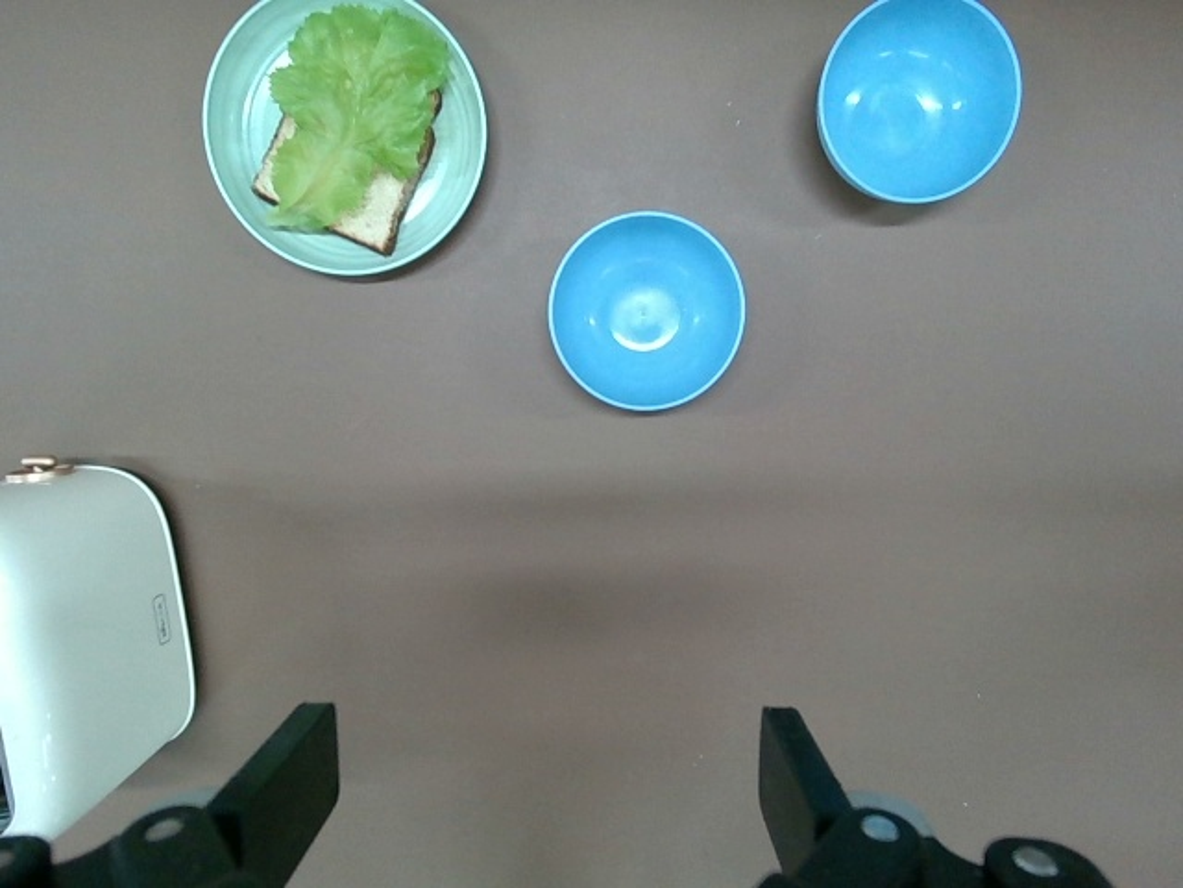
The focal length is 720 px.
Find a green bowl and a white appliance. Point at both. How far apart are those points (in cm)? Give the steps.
Green bowl: at (241, 111), depth: about 50.9 cm
White appliance: at (97, 655), depth: about 46.3 cm
Difference in the image plane: about 38.3 cm
Depth difference = 50.9 - 46.3 = 4.6 cm
Total distance = sqrt(difference in the image plane^2 + depth difference^2) = sqrt(38.3^2 + 4.6^2) = 38.6 cm
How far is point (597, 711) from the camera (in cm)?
59.2
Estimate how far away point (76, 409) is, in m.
0.555
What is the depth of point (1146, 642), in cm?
58.0
